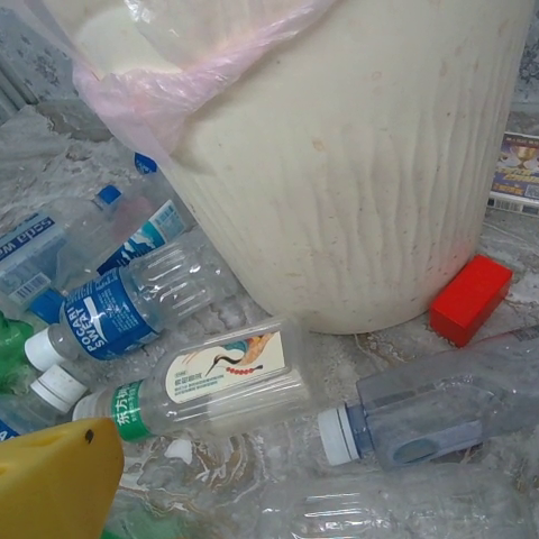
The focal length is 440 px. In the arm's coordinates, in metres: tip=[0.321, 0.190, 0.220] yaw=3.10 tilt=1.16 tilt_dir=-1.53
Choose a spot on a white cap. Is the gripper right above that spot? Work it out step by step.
White cap: at (56, 386)
Spot straight below the gripper: below the image
Offset right in the image ≈ -0.224 m
Offset up in the image ≈ 0.104 m
Image right, in the arm's axes = (cos(yaw), sin(yaw)) = (cos(3.10), sin(3.10)) = (-0.999, 0.042)
Image up, in the arm's axes = (-sin(yaw), cos(yaw)) = (-0.042, -0.999)
Move = offset right × image right + offset up × image up = -0.224 × (-0.999, 0.042) + 0.104 × (-0.042, -0.999) = (0.219, -0.113) m
Target = tip + move = (0.321, 0.190) + (0.219, -0.113) = (0.540, 0.077) m
Length of the move = √(0.219² + (-0.113)²) = 0.246 m
Lined up (within 0.02 m)? 0.246 ≥ 0.02, so no
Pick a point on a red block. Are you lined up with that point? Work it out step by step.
Red block: at (471, 298)
Spot straight below the gripper: below the image
Offset right in the image ≈ 0.067 m
Offset up in the image ≈ 0.150 m
Image right, in the arm's axes = (cos(yaw), sin(yaw)) = (cos(3.10), sin(3.10)) = (-0.999, 0.042)
Image up, in the arm's axes = (-sin(yaw), cos(yaw)) = (-0.042, -0.999)
Move = offset right × image right + offset up × image up = 0.067 × (-0.999, 0.042) + 0.150 × (-0.042, -0.999) = (-0.073, -0.147) m
Target = tip + move = (0.321, 0.190) + (-0.073, -0.147) = (0.248, 0.043) m
Length of the move = √((-0.073)² + (-0.147)²) = 0.164 m
Lined up (within 0.02 m)? 0.164 ≥ 0.02, so no
